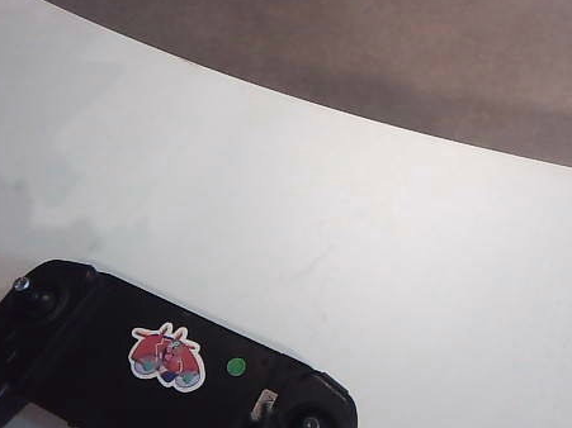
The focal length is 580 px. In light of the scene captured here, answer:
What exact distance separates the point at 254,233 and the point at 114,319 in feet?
0.324

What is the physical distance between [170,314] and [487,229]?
0.196 metres

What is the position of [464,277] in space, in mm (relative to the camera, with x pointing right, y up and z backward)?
(107, -38, -340)

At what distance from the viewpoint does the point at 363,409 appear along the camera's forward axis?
1.036 feet

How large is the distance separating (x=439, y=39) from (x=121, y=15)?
28.12 inches

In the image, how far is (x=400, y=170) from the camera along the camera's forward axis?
37.9 centimetres

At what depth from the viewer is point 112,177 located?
399 mm

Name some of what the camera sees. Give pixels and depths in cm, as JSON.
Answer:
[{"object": "red sticker", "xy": [166, 357], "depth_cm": 31.1}]

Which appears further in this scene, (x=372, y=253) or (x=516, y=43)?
(x=516, y=43)

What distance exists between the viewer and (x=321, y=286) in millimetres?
350

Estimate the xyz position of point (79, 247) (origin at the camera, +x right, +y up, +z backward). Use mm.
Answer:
(-133, -22, -380)

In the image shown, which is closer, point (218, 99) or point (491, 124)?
point (218, 99)

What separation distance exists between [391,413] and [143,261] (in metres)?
0.177

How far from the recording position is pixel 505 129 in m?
1.081

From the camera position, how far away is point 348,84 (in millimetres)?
1178

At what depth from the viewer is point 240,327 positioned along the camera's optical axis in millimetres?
345

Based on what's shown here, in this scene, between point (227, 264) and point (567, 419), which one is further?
point (227, 264)

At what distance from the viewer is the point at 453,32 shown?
47.40 inches
